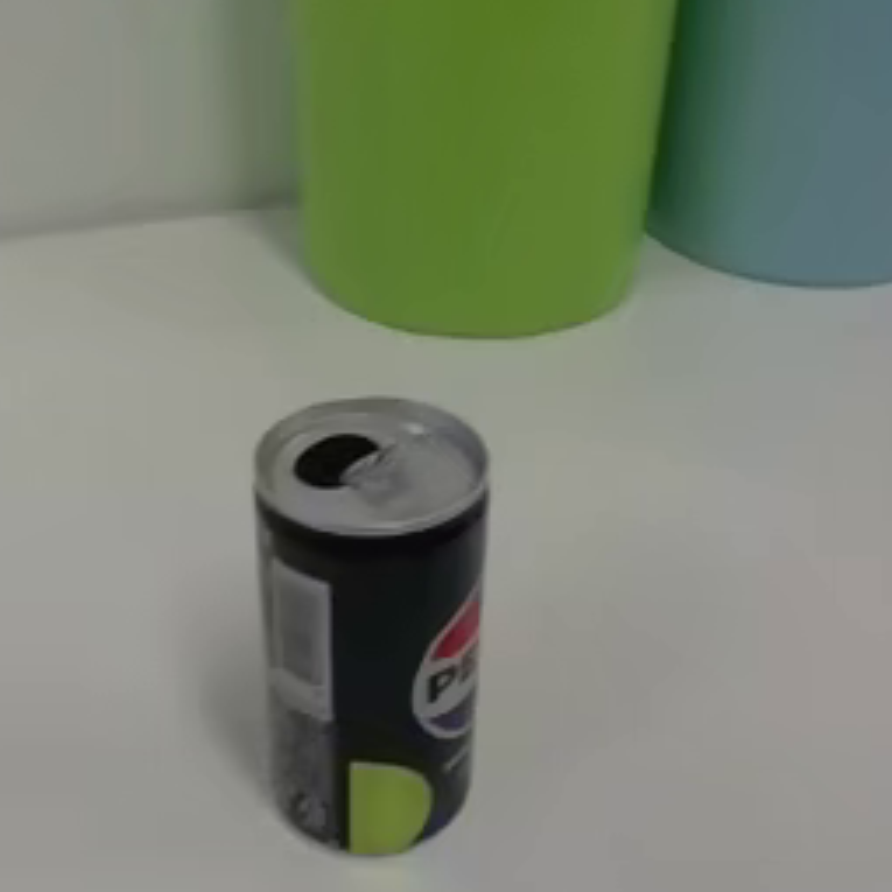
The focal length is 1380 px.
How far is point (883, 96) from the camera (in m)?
0.563
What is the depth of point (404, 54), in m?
0.500
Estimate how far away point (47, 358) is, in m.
0.537
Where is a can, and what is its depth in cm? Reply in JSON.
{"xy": [372, 547], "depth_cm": 29.2}
